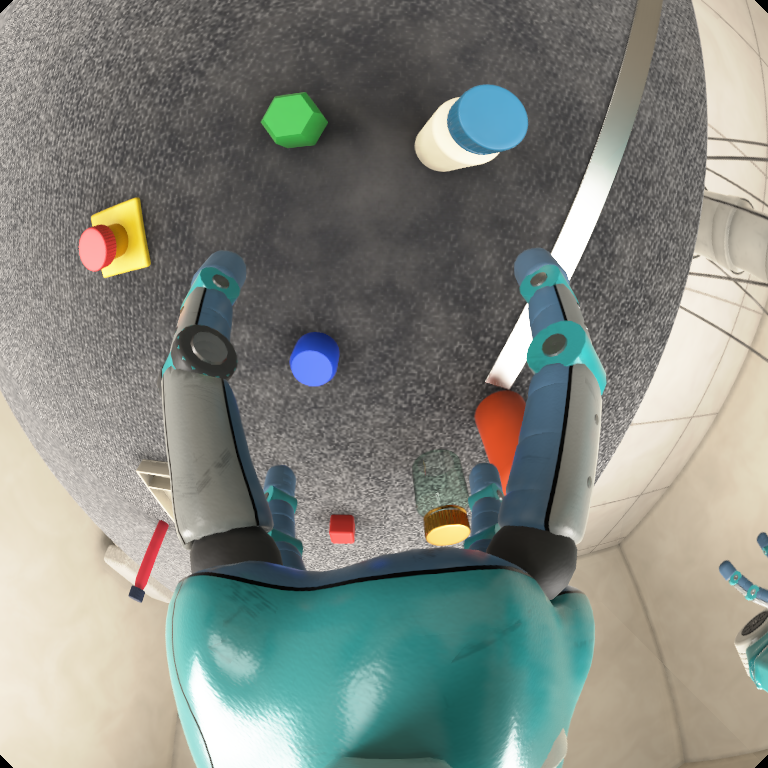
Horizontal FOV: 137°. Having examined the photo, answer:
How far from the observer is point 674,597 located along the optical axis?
4.814 feet

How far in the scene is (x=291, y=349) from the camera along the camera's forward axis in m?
0.28

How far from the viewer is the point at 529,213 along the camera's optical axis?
211 millimetres

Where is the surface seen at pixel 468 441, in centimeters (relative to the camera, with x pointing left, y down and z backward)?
(-9.4, 6.4, -34.6)

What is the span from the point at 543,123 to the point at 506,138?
0.15 m

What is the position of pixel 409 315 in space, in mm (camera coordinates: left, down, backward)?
(-21, -57, -262)

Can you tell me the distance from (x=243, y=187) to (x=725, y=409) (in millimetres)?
2804

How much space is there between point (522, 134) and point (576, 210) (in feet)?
0.51

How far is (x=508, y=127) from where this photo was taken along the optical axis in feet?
0.30

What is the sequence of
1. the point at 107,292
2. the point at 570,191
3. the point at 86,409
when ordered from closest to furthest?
the point at 570,191, the point at 107,292, the point at 86,409

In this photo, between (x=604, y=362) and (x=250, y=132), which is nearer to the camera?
(x=250, y=132)

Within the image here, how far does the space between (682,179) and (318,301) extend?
0.38 m

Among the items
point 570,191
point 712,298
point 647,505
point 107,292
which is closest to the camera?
point 570,191

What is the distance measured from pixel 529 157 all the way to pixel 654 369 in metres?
0.29

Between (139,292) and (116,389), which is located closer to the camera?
(139,292)

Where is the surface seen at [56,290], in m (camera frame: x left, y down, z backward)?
(0.373, -0.107, -0.218)

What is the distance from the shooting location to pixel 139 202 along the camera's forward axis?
18.6 cm

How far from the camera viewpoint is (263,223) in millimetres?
214

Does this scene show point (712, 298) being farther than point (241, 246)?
Yes

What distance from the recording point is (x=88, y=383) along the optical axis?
0.29 metres

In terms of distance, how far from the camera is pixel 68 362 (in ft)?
0.89

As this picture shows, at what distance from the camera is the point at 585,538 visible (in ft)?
7.15

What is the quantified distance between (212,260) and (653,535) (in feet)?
11.19
